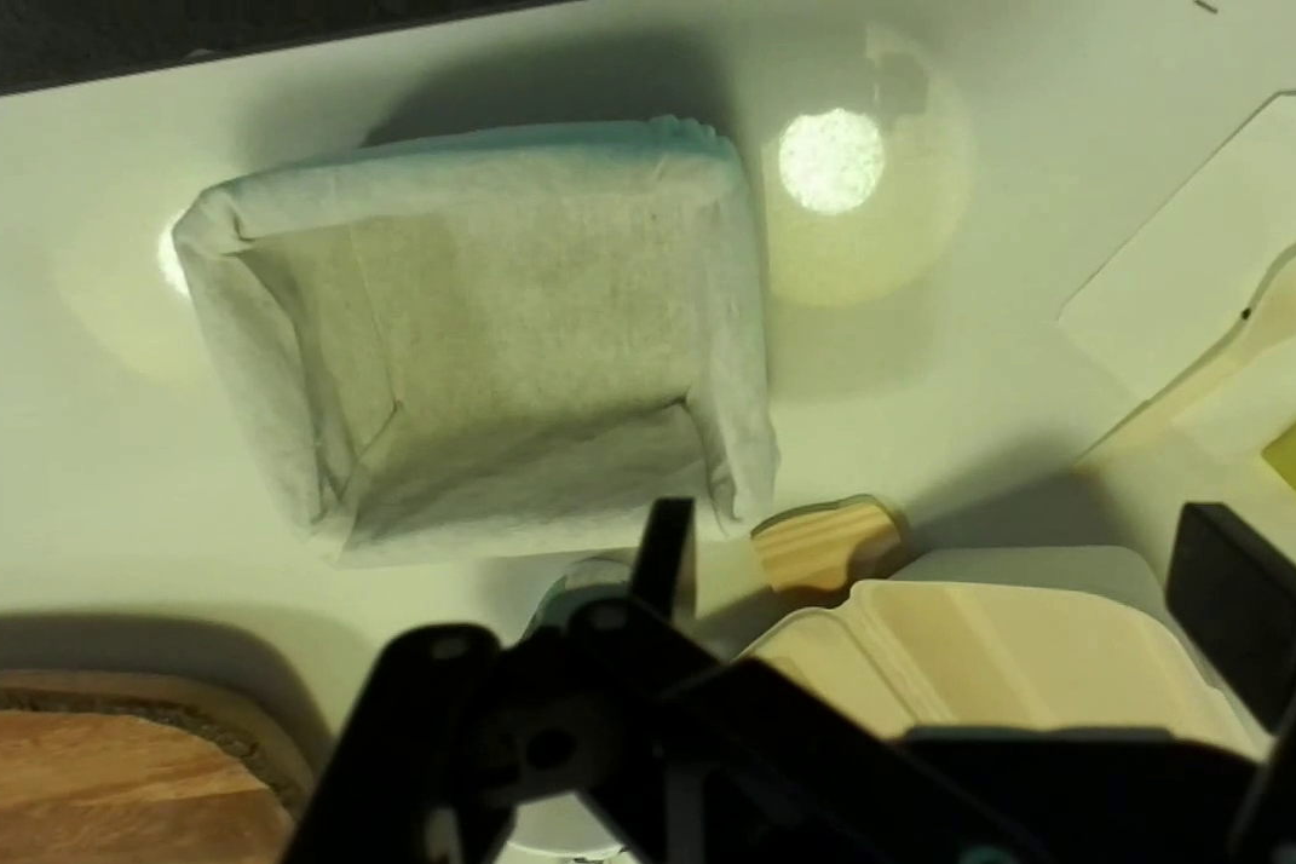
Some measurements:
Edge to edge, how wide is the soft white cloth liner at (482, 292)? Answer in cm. I'd estimate 15.9 cm.
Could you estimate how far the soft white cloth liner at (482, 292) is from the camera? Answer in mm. About 334 mm.
